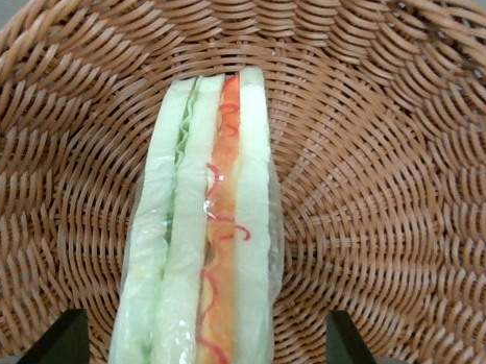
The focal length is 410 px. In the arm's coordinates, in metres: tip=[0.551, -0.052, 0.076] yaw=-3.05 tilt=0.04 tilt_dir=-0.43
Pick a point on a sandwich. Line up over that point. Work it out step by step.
Sandwich: at (201, 275)
Going straight down, the gripper lands at: (210, 316)
Gap right in the image ≈ 0.001 m
Gap up in the image ≈ 0.029 m
Image right, in the arm's axes = (cos(yaw), sin(yaw)) = (cos(-3.05), sin(-3.05)) = (-0.996, -0.091)
Image up, in the arm's axes = (-sin(yaw), cos(yaw)) = (0.091, -0.996)
Move = gap right * image right + gap up * image up = 0.001 * (-0.996, -0.091) + 0.029 * (0.091, -0.996) = (0.002, -0.029) m
Goal = tip + move = (0.551, -0.052) + (0.002, -0.029) = (0.553, -0.081) m
Length of the move = sqrt(0.002^2 + (-0.029)^2) = 0.029 m
Lined up already (within 0.02 m)? 0.029 >= 0.02, so no
